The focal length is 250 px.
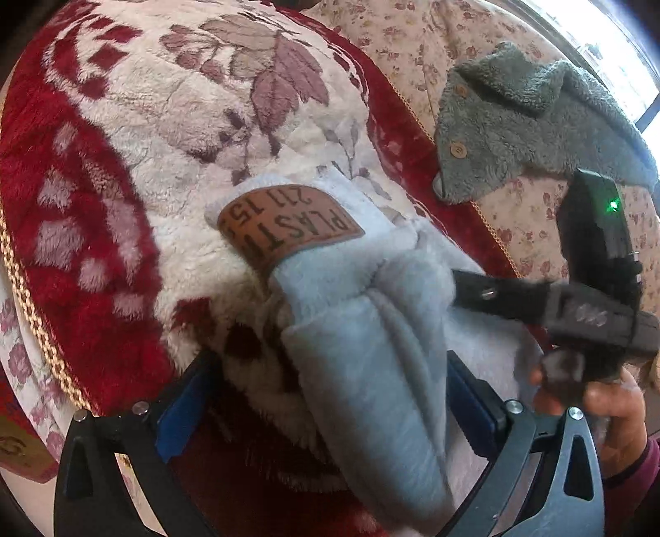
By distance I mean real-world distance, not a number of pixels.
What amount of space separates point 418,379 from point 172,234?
0.142 meters

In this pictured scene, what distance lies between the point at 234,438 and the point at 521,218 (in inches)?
19.51

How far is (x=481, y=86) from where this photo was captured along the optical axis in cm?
29.0

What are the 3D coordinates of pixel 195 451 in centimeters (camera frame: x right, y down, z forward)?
(-5.7, 7.3, 7.8)

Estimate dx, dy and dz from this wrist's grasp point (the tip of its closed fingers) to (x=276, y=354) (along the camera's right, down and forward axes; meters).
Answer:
(-0.025, 0.002, -0.012)

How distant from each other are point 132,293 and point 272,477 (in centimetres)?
10.9

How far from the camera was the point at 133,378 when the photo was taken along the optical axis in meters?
0.082

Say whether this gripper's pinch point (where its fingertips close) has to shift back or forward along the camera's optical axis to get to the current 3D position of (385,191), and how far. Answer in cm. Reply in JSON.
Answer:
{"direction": "forward", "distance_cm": 16.3}

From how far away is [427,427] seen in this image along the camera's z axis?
0.073 metres

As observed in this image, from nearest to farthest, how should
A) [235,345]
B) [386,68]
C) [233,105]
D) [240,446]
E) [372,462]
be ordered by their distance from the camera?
1. [372,462]
2. [240,446]
3. [235,345]
4. [233,105]
5. [386,68]

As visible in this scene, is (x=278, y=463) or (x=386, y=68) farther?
(x=386, y=68)

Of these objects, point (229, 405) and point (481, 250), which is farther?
point (481, 250)

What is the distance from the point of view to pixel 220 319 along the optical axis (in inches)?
4.49

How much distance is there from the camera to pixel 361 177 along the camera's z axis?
0.277 meters

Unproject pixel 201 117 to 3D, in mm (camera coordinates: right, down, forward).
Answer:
(-83, -105, 127)

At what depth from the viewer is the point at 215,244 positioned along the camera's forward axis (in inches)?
5.35

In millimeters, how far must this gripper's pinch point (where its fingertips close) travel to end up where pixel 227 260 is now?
72

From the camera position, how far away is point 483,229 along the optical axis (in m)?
0.363

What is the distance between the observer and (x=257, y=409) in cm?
10.0

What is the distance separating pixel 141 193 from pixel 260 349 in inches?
4.39

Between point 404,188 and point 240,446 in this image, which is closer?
point 240,446

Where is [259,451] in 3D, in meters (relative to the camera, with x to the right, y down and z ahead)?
(-0.030, 0.076, 0.090)

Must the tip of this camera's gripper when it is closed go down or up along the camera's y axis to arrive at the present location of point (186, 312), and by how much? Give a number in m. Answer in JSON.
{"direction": "up", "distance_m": 0.018}

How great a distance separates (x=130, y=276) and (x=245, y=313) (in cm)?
6.5

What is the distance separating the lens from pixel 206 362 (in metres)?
0.092

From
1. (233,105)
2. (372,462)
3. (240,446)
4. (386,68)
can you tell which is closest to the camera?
(372,462)

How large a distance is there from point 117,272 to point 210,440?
3.65 inches
